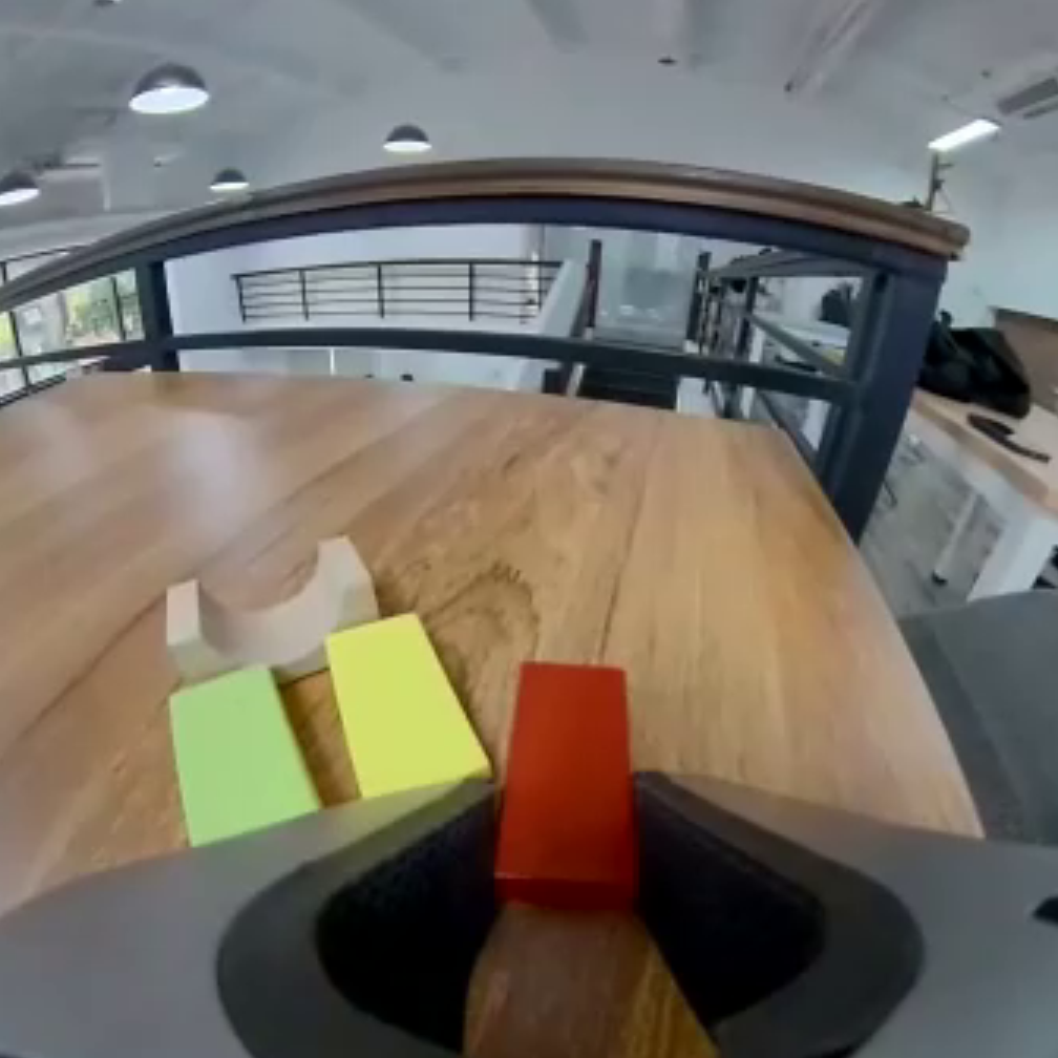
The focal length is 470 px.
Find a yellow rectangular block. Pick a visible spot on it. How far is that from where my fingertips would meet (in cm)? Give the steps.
Where the fingertips would meet: at (594, 769), depth ≈ 11.0 cm
Yellow rectangular block: at (404, 700), depth ≈ 11.5 cm
Forward = object depth - fingertip depth = 11.5 - 11.0 = 0.5 cm
Right of the fingertips ≈ -4.8 cm
Down from the fingertips ≈ -1.5 cm
Straight-line distance = √(forward² + right² + down²) = √(0.5² + (-4.8)² + (-1.5)²) = 5.1 cm
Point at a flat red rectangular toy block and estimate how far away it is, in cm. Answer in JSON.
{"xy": [565, 776], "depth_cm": 10.1}
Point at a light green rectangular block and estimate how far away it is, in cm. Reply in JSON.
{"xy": [244, 754], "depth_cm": 9.7}
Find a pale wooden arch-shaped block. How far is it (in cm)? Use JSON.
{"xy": [278, 618], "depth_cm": 13.8}
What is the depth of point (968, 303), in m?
3.996
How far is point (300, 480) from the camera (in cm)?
24.6
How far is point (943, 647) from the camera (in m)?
0.230
